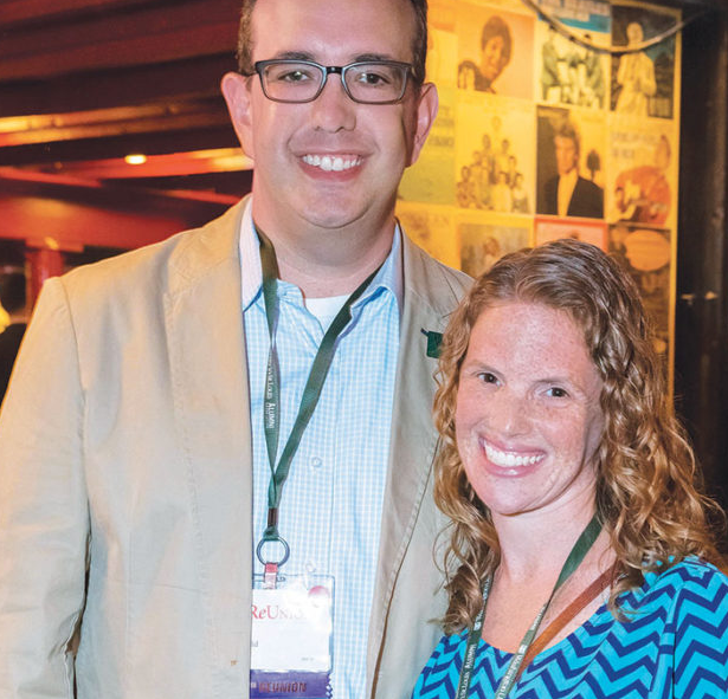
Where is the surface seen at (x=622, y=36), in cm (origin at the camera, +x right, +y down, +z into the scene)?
(81, -98, 373)

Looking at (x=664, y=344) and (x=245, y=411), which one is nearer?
(x=245, y=411)

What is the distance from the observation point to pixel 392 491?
182 cm

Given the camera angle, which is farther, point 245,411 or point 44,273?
point 44,273

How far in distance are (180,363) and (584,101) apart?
7.31ft

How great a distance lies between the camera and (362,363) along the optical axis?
6.28 ft

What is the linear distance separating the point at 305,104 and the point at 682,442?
773 mm

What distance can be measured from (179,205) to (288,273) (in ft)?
4.08

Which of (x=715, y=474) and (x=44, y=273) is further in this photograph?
(x=715, y=474)

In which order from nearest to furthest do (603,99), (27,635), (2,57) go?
(27,635) < (2,57) < (603,99)

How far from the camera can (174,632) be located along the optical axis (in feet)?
5.68

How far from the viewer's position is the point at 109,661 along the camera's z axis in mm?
1781

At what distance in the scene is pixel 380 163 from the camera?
1893 mm

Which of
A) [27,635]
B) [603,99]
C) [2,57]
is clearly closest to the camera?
[27,635]

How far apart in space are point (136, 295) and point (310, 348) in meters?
0.28

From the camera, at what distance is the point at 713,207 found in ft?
13.1

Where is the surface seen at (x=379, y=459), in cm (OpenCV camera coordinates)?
(2, 17, 187)

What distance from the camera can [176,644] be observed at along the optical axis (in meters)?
1.73

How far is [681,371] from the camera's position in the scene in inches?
158

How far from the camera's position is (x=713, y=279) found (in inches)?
158

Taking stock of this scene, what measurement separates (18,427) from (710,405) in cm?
284

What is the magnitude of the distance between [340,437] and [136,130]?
1455 mm

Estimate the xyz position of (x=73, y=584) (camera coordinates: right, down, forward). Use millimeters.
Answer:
(-427, 347, 1761)
